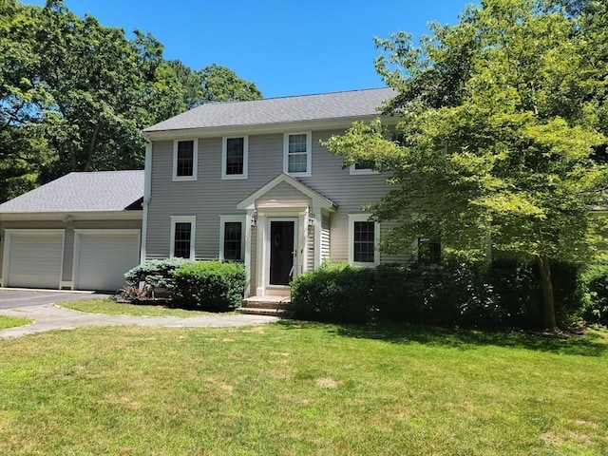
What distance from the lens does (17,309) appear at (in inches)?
431

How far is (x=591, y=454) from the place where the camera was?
3.47 meters

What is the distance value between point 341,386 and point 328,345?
7.66 ft

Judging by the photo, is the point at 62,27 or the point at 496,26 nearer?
the point at 496,26

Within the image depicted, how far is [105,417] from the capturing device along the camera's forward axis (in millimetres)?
3934

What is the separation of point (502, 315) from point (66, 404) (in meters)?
8.86

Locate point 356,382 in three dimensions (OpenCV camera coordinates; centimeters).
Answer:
(65, 190, 520)

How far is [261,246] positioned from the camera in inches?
481

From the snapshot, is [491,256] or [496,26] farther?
[491,256]

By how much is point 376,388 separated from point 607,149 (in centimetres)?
946

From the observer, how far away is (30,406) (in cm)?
415

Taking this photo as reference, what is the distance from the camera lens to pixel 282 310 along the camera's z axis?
11328 millimetres

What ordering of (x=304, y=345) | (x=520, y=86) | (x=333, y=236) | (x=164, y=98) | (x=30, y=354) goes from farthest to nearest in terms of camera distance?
(x=164, y=98), (x=333, y=236), (x=520, y=86), (x=304, y=345), (x=30, y=354)

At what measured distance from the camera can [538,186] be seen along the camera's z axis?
8172 mm

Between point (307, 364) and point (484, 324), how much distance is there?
572 centimetres

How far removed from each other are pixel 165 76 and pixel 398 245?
2802cm

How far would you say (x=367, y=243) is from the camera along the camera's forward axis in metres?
12.8

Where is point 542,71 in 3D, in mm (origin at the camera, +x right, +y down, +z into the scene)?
(4763, -3116, 8430)

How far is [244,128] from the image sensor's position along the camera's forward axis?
13875 mm

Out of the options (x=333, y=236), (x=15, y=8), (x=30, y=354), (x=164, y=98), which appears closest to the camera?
(x=30, y=354)

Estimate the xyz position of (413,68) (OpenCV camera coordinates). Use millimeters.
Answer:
(2802, -4063, 10797)

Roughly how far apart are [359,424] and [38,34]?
29931 mm

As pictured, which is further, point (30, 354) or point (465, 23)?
point (465, 23)
